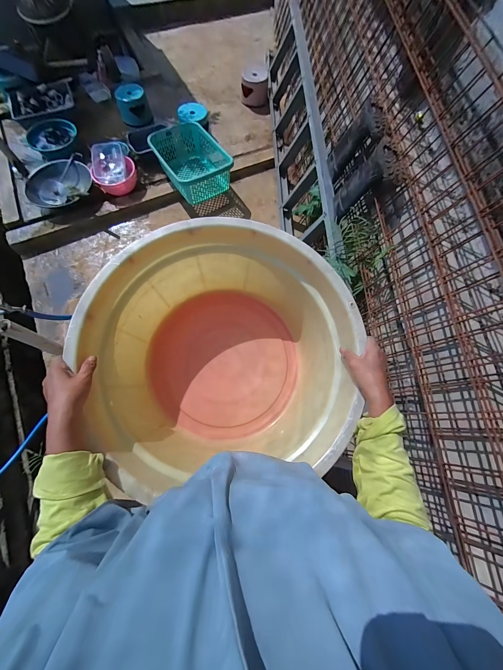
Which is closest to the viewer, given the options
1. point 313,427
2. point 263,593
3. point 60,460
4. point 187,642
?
point 187,642

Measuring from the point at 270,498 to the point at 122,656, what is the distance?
0.549 ft

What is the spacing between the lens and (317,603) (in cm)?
18.9

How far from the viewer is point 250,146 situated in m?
2.04

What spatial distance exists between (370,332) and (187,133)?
1950 mm

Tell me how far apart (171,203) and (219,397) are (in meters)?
1.71

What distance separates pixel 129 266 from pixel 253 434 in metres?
0.49

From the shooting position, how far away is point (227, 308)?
708 millimetres

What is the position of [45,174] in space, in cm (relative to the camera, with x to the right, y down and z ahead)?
(-138.9, -108.0, 163.8)

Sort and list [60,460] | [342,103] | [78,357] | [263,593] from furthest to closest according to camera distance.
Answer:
1. [342,103]
2. [78,357]
3. [60,460]
4. [263,593]

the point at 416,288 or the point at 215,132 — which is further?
the point at 215,132

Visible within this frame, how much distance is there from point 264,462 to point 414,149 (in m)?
1.34

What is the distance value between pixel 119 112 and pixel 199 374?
2.57m

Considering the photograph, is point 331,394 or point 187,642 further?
point 331,394

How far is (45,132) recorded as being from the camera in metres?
1.82

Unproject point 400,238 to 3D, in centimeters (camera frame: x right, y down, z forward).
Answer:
(62.9, -40.6, 102.4)

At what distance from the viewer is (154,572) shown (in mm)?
218

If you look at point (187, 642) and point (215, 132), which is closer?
point (187, 642)

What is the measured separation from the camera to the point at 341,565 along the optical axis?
0.21m

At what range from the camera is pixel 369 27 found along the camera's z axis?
4.163ft

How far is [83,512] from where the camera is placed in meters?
0.32

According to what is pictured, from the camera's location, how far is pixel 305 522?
0.26 m

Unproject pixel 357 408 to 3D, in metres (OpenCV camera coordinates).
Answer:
(0.193, 0.133, 0.443)
